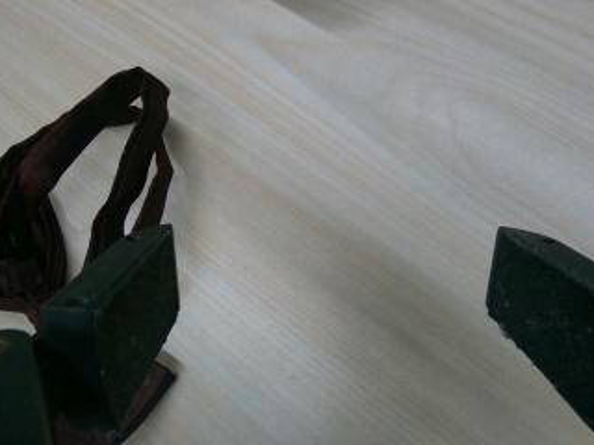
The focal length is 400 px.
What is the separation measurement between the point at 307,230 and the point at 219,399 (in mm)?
78

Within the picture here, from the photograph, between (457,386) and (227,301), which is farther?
(227,301)

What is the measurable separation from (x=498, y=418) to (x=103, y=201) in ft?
0.61

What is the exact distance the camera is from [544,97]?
0.512ft

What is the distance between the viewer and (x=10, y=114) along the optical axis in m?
0.21

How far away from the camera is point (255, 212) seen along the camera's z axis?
0.568ft

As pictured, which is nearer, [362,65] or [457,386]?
[457,386]

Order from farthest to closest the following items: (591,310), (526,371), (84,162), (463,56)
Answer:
1. (84,162)
2. (463,56)
3. (526,371)
4. (591,310)

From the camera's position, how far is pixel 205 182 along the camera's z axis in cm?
18.0

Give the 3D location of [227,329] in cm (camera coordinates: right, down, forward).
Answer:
(-2.9, 4.5, 16.9)

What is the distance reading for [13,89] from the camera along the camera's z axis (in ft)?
0.69

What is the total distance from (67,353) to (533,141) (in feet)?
0.54

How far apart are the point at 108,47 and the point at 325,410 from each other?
0.20 metres

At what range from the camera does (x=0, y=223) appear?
0.16 m

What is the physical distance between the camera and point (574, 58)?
0.16m

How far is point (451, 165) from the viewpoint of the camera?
0.16 metres

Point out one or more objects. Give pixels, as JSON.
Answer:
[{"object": "bow tie", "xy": [45, 230]}]

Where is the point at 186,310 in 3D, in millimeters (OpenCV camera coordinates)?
(-47, 38, 174)
